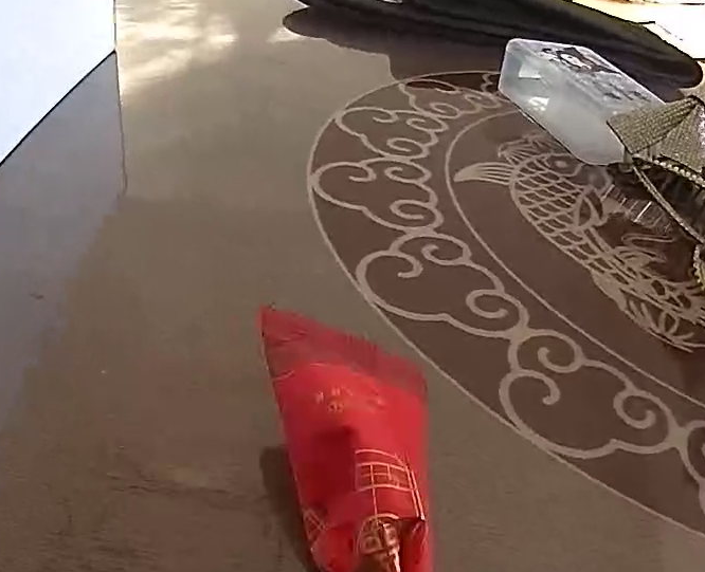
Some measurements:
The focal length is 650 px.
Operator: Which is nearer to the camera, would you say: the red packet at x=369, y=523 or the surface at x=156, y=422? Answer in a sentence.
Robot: The red packet at x=369, y=523 and the surface at x=156, y=422 differ in depth, and the closer of them is the red packet at x=369, y=523.
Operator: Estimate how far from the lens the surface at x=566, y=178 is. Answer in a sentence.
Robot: In camera coordinates, the surface at x=566, y=178 has a depth of 28.1 centimetres.
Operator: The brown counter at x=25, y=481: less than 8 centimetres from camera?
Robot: No.
